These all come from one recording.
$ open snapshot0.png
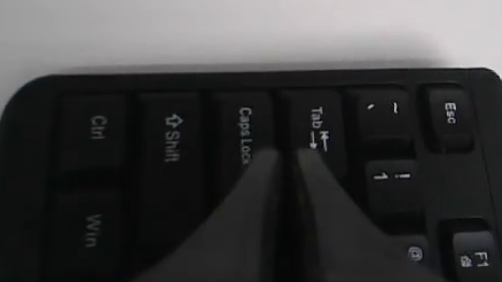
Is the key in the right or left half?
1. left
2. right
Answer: 1
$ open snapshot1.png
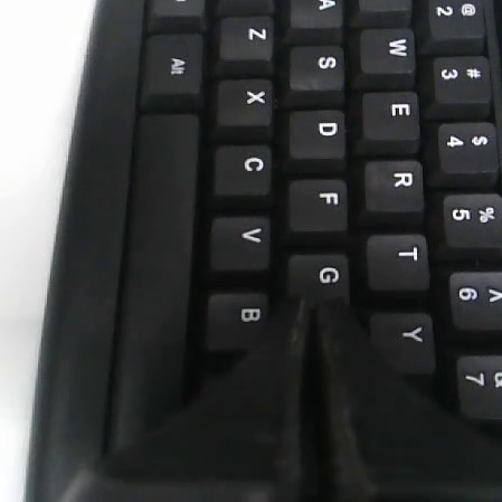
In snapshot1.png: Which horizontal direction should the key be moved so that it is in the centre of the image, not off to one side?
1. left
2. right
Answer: 2
